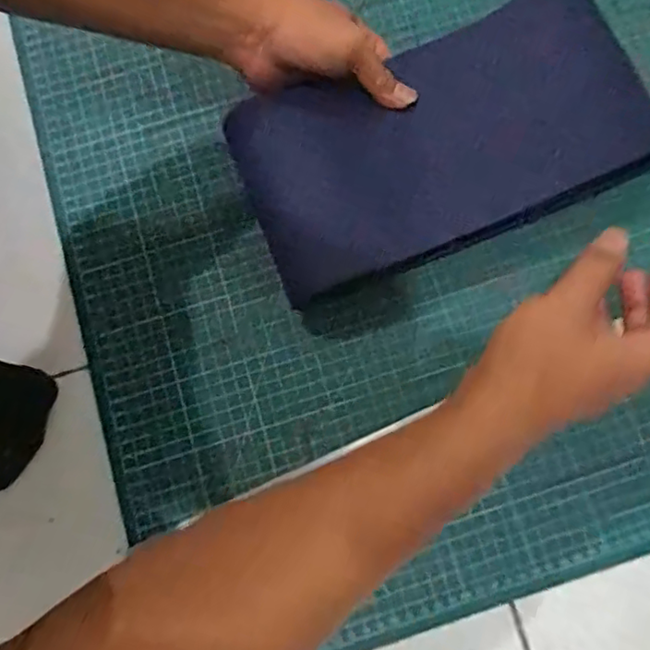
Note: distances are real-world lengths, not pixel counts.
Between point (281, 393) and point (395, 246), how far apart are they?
138 mm

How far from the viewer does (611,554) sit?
382 millimetres

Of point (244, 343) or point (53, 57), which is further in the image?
point (53, 57)

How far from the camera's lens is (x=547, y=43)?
415mm

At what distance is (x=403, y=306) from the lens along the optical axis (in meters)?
0.425

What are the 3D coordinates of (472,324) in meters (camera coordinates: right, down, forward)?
(0.109, -0.001, 0.417)

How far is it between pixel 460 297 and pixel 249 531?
241 mm

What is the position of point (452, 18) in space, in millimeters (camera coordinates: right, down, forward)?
(105, -251, 457)

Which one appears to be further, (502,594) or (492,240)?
(492,240)

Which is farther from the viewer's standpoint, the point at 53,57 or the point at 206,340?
the point at 53,57

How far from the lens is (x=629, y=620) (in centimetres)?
37.3

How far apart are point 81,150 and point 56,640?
0.352 meters

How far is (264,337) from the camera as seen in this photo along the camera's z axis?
43.2cm

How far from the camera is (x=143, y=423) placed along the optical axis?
430 millimetres

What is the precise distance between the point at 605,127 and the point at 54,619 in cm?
44.3

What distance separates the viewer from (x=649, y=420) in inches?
15.33

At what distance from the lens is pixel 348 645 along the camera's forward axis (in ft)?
1.277

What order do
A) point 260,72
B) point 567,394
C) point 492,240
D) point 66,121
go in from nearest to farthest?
point 567,394 < point 260,72 < point 492,240 < point 66,121

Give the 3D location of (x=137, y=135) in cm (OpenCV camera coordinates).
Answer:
(-14.6, -15.0, 47.1)

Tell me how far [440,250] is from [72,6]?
0.900 feet

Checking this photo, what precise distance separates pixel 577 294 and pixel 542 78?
0.228 meters

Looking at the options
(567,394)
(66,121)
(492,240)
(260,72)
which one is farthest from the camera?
(66,121)

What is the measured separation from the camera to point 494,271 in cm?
42.1
